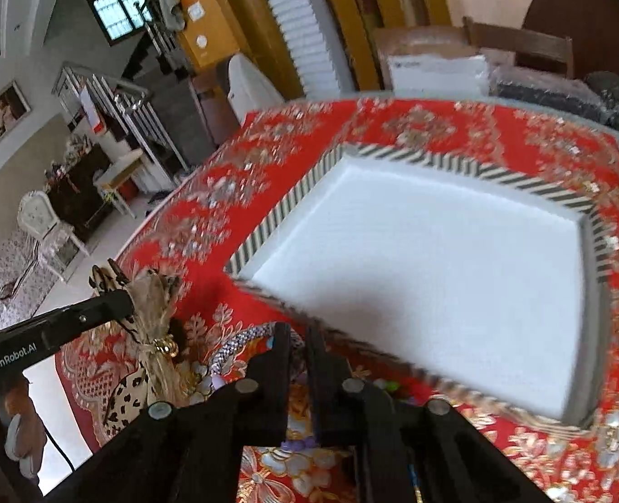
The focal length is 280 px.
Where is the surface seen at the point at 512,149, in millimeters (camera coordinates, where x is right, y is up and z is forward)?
(301, 150, 308)

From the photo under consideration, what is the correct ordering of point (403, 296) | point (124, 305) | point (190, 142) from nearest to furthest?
point (124, 305) → point (403, 296) → point (190, 142)

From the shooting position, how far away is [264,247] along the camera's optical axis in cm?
28.5

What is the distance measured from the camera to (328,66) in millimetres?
996

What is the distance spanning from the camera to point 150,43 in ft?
8.827

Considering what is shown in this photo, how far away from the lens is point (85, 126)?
234.1cm

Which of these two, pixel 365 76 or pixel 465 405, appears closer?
pixel 465 405

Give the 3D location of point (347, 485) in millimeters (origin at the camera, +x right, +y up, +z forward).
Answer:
(28, -155, 135)

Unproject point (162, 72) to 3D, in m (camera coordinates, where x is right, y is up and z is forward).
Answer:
(-1.891, 2.396, 2.735)

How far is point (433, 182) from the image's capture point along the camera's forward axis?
289 millimetres

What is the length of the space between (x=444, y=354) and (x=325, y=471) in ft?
0.389

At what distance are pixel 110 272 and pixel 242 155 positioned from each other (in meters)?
0.415

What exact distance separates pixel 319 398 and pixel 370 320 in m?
0.148

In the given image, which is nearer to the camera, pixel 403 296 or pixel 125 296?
pixel 125 296

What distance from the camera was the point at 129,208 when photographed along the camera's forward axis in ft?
7.770

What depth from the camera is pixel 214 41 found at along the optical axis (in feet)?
3.119

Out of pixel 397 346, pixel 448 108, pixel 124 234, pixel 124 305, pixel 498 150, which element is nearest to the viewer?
pixel 124 305

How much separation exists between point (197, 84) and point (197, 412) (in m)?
1.481

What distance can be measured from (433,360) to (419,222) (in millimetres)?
143

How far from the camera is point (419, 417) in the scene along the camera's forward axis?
0.215 feet

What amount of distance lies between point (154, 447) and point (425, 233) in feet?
0.873

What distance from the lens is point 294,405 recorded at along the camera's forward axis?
18.3 centimetres

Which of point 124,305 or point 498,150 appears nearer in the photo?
point 124,305
